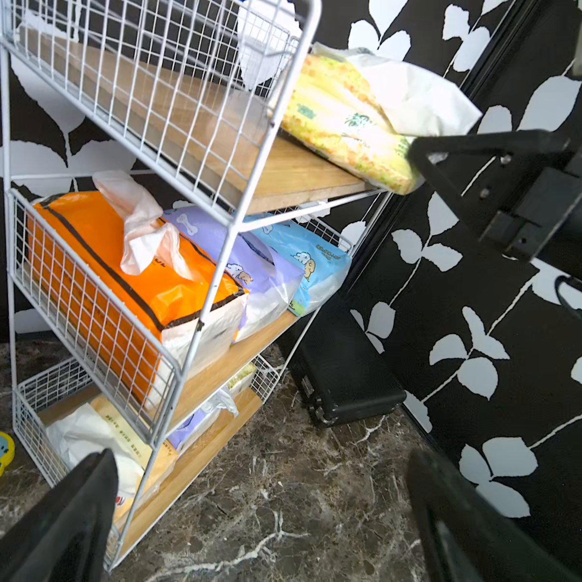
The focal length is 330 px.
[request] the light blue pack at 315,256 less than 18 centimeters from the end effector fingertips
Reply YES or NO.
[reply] NO.
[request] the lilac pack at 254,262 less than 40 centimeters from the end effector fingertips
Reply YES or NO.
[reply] YES.
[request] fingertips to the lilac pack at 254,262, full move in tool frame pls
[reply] 1.3 centimeters to the left; 3.9 centimeters down; 23.0 centimeters forward.
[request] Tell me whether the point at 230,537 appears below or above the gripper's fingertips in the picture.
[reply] Below.
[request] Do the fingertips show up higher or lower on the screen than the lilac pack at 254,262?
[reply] Lower.
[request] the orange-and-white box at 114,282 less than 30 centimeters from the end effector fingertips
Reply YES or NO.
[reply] YES.
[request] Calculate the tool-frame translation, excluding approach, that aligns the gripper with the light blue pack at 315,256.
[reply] 5.6 centimeters to the right; 6.0 centimeters down.
